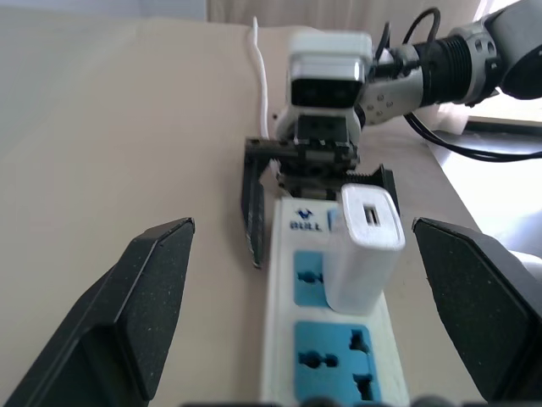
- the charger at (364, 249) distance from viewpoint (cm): 12.4
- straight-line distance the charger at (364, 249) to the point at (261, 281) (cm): 10.0
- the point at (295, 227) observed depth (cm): 19.0
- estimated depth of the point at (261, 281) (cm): 20.9
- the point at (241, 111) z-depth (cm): 37.4
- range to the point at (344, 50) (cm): 18.1
